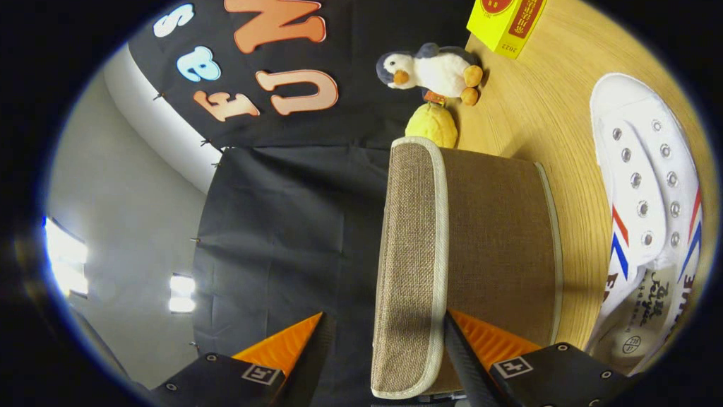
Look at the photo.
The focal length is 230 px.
Q: If you measured from the camera, would the surface at <335, 180> or the surface at <467, 208> be closer?
A: The surface at <467, 208>.
Q: Which would the camera see as farther away: the brown woven-fabric storage box at <498, 246> or the yellow fuzzy ball at <433, 126>?
A: The yellow fuzzy ball.
Q: Would you say the light wooden table at <544, 111> is behind the small plush penguin at <434, 73>, depth-wise, from the camera's view?
A: No.
Q: Tell me how far into the scene the surface at <544, 165> sits, measured from the camera.
A: 8.3 in.
Q: How far apart are the light wooden table at <544, 111> and the small plush penguin at <434, 73> in real space, point to point?
A: 10.3 in.
Q: Compute the depth of the surface at <421, 205> in camera coordinates.
A: 6.2 in.
Q: Camera distance of the surface at <551, 149>?
A: 7.7 in.
